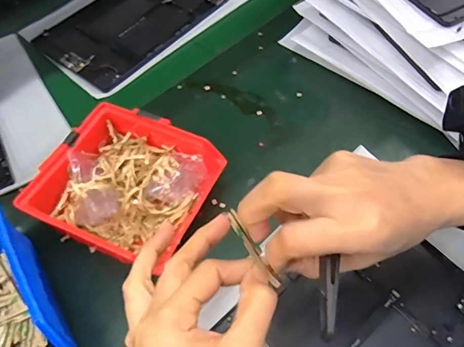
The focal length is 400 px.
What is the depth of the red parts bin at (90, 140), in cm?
37.0
